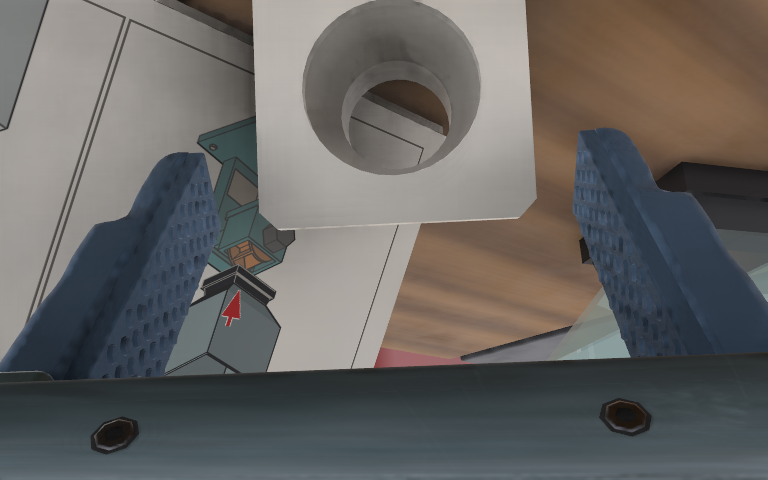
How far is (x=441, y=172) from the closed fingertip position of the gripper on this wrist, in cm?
1.2

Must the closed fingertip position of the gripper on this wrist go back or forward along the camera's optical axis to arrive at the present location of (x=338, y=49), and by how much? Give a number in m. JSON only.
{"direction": "forward", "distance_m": 0.019}

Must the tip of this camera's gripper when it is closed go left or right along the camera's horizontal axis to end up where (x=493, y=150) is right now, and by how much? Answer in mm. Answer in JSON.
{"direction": "right", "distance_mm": 23}

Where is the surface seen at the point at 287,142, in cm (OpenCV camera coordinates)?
(-2.3, -2.3, 17.0)

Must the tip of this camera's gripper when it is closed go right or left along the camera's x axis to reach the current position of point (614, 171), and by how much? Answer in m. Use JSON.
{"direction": "right", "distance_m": 0.042}

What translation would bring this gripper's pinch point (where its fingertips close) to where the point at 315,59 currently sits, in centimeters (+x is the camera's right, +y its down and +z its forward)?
(-1.8, -3.0, 1.3)

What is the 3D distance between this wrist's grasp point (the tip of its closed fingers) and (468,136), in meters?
0.021

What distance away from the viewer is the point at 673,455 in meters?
0.066

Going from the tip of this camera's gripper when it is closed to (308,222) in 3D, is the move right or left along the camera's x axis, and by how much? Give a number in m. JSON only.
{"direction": "left", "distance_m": 0.019}

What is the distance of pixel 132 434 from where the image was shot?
73 millimetres

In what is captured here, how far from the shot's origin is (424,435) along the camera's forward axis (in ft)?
0.229

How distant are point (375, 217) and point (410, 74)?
0.060 m

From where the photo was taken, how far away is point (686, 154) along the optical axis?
269mm

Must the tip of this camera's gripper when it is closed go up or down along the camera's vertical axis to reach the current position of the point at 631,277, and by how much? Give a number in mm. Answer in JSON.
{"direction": "down", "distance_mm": 20}

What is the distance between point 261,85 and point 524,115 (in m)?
0.062

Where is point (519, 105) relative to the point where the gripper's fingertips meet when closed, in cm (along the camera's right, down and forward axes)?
(2.9, -1.8, 0.4)

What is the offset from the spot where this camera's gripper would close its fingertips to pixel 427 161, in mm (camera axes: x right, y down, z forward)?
(10, -7, 27)

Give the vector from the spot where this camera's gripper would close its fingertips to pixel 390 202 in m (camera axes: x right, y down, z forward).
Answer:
(0.000, 0.005, 0.004)

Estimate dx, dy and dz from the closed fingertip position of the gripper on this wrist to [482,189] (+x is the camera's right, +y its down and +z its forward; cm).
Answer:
(2.1, 0.2, 0.3)

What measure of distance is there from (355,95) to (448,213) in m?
0.061
